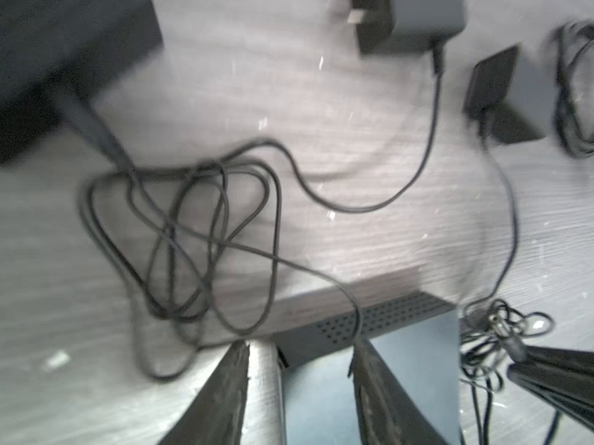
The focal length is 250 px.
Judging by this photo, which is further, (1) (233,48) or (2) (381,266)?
(2) (381,266)

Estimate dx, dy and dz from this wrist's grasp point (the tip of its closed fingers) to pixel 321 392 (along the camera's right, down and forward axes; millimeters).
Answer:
(11, 19, 11)

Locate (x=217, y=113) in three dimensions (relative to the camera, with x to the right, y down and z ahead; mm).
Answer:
(-34, -43, 104)

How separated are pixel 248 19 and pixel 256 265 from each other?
4.02 inches

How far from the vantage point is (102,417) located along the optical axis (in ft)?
0.323

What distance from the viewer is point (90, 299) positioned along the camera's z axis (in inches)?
3.67

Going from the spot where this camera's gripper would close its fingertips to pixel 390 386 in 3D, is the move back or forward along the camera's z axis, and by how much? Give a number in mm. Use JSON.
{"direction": "back", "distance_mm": 25}

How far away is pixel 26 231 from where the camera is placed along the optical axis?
8.5cm

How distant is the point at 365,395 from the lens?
0.267 ft

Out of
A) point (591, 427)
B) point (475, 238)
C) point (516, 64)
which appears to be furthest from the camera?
point (475, 238)

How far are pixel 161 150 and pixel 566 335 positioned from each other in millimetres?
361

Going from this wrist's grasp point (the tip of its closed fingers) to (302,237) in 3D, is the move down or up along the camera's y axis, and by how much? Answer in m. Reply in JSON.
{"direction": "up", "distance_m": 0.041}

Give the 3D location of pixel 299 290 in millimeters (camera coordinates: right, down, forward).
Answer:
(1, 31, 126)

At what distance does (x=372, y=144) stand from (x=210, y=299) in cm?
11.0

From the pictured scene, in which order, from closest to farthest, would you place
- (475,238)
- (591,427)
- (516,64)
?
(591,427) < (516,64) < (475,238)

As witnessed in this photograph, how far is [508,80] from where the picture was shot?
14.1 cm

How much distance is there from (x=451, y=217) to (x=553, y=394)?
92mm

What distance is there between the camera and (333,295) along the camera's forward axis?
0.134 meters

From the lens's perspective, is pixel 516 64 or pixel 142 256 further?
pixel 516 64

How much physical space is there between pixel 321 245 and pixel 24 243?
11.4 cm

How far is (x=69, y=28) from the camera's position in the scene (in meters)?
0.064

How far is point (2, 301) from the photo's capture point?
0.276ft

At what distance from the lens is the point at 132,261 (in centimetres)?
9.7

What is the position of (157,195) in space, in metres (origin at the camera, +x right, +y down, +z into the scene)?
(-0.055, -0.010, 0.099)

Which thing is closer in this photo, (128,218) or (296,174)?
(128,218)

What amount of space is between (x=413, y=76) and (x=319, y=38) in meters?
0.063

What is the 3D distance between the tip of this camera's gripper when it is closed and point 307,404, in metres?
0.024
